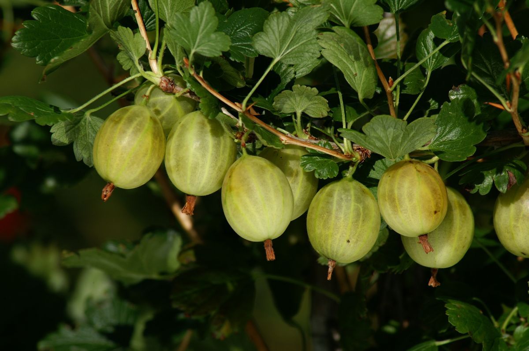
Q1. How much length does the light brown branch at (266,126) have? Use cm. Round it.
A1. 5 cm

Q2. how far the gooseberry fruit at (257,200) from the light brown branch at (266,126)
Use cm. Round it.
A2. 2 cm

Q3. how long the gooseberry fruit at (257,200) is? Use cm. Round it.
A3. 3 cm

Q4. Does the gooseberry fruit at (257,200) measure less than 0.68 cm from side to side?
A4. No

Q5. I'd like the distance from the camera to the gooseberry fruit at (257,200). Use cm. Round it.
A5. 18 cm

